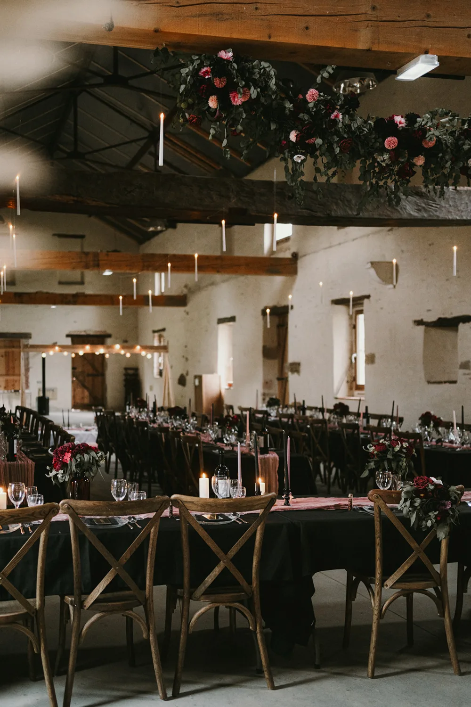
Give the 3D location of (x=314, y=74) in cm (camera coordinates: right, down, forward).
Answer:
(117, -413, 1095)

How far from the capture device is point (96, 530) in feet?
11.6

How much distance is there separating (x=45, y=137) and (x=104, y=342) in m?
7.67

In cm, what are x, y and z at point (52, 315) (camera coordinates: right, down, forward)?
(-569, -119, 2302)

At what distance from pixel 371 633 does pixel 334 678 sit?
39cm

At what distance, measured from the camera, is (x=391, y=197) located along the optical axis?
441cm

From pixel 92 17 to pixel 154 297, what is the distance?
15.9m

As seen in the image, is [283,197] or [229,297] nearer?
[283,197]

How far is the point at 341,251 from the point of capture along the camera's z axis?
1205 centimetres

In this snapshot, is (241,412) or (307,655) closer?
(307,655)

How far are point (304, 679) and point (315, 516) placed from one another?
790 mm

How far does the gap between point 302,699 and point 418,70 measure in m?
3.16

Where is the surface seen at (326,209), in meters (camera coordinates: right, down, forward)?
(0.95, -1.51, 7.71)

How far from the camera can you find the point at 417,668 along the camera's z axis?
3.70 metres

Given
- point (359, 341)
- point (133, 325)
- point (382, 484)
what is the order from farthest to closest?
point (133, 325) → point (359, 341) → point (382, 484)

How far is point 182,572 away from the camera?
11.8 feet

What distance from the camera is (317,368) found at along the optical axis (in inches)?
507

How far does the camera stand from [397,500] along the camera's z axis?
3656mm

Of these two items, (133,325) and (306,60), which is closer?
(306,60)

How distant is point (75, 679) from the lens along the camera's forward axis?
355 cm

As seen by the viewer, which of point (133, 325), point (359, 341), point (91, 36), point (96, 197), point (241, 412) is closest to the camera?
point (91, 36)

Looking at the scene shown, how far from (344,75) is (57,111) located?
24.7 feet

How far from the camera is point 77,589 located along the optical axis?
333cm
